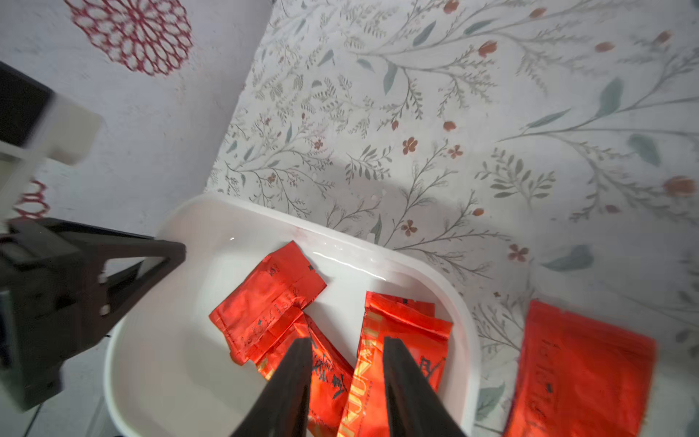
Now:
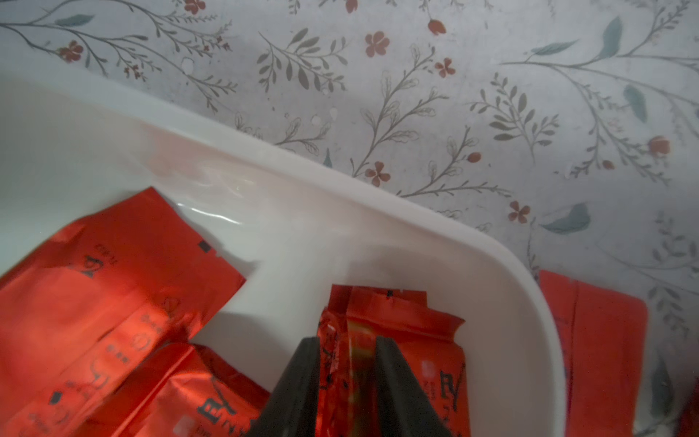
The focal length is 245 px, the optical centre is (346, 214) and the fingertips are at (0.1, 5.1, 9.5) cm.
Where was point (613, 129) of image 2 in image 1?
[617, 176]
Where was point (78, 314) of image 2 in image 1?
[267, 290]
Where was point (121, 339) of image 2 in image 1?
[278, 303]
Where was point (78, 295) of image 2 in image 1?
[267, 283]
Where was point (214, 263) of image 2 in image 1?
[314, 275]
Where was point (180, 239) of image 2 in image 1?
[301, 263]
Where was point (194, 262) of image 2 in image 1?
[306, 274]
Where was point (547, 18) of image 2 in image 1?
[540, 97]
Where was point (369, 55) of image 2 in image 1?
[405, 153]
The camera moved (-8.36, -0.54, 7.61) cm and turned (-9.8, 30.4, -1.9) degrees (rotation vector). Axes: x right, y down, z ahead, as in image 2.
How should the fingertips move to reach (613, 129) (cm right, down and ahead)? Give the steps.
Match in image 1: (617, 176)
Lens distortion: small
Without the rotation = (617, 176) rotated by (9.8, -30.4, 1.9) degrees = (428, 154)
Parallax in x = 428 - 613 = -185 px
Pixels from centre = 428 - 346 = 82 px
Depth = (focal length × move right - pixels from centre × move ahead) / parallax = (245 × (-8.36) - 82 × 7.61) / (-185) = (-2048.2 - 624.02) / (-185) = -2672.22 / (-185) = 14.4 cm
Right of the camera ≈ 15.8 cm
Down from the camera ≈ -4.7 cm
From the fingertips = (right, down, depth) - fingertips = (15.8, -4.7, 14.4) - (0.1, 5.1, 9.5) = (15.7, -9.8, 4.9) cm
Between the fingers? no
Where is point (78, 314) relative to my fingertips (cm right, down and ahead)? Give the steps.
Match in image 1: (267, 290)
Lens distortion: small, but non-square pixels can throw off triangulation
Estimated depth ≈ 9.4 cm
Right of the camera ≈ -10.3 cm
Down from the camera ≈ 3.6 cm
From the fingertips = (right, down, depth) - fingertips = (-10.3, 3.6, 9.4) - (0.1, 5.1, 9.5) = (-10.4, -1.5, -0.1) cm
Between the fingers? no
